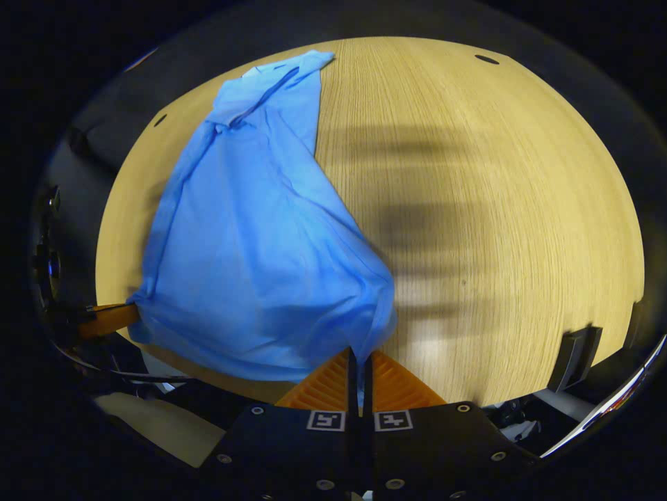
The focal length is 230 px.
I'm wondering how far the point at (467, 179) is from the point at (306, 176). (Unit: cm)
13.9 centimetres
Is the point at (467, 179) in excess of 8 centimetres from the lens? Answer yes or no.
yes
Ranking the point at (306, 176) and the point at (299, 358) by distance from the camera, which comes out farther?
the point at (306, 176)
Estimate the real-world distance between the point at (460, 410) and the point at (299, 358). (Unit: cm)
13.1 centimetres
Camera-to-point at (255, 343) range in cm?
16.9 centimetres
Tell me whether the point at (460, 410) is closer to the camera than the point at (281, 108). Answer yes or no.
yes
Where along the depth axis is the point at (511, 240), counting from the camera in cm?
13.5 centimetres
